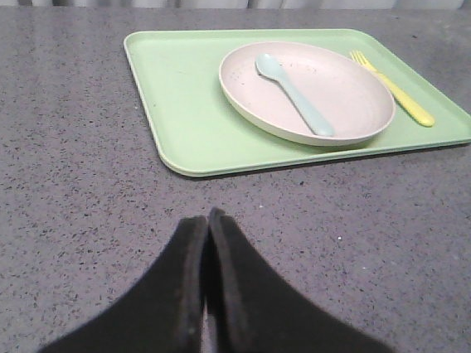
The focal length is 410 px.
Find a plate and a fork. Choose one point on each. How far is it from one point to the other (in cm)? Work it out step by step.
Plate: at (348, 94), depth ≈ 49.5 cm
Fork: at (422, 117), depth ≈ 47.6 cm
Gap across the image ≈ 8.4 cm
Depth gap = 49.5 - 47.6 = 1.9 cm
Total distance = sqrt(gap across the image^2 + depth gap^2) = sqrt(8.4^2 + 1.9^2) = 8.6 cm
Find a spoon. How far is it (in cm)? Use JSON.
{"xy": [267, 65], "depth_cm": 50.6}
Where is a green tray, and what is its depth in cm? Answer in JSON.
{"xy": [202, 138], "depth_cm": 40.6}
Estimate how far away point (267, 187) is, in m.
0.37
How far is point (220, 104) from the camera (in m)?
0.46
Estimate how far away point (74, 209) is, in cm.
32.4
